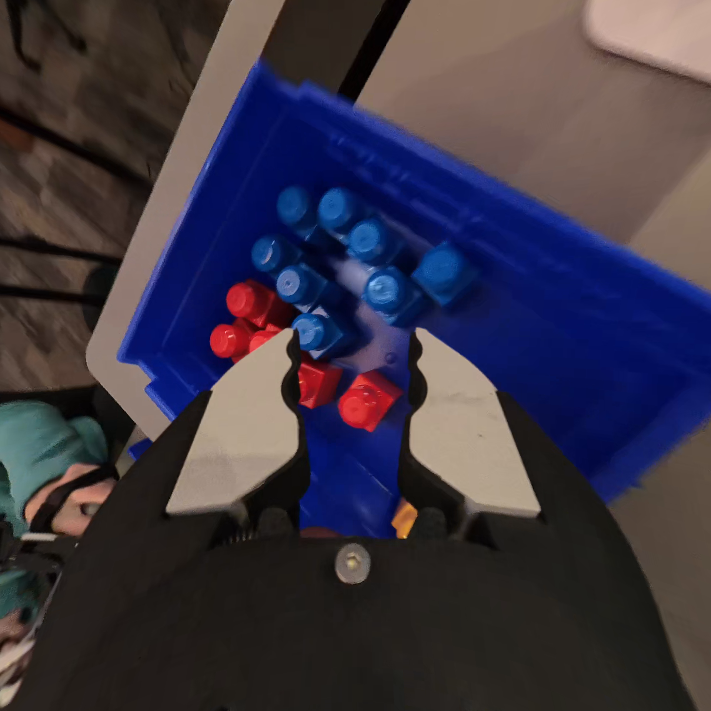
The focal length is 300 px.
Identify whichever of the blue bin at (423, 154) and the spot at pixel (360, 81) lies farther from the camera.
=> spot at pixel (360, 81)
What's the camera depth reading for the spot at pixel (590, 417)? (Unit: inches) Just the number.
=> 7.9
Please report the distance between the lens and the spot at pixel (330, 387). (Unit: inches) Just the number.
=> 9.9
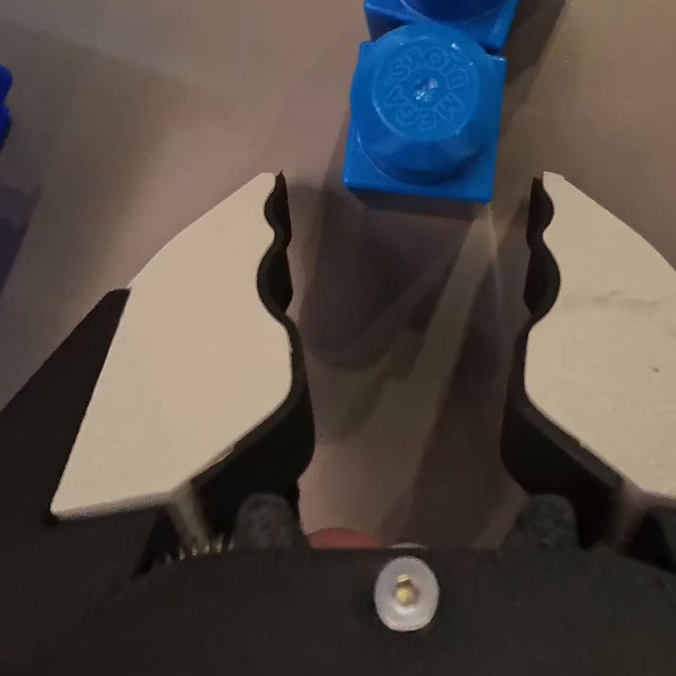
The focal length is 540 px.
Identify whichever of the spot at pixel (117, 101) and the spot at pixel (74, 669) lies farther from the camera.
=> spot at pixel (117, 101)
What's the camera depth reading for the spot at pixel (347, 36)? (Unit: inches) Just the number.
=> 5.4
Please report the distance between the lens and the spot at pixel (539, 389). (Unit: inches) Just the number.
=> 2.9
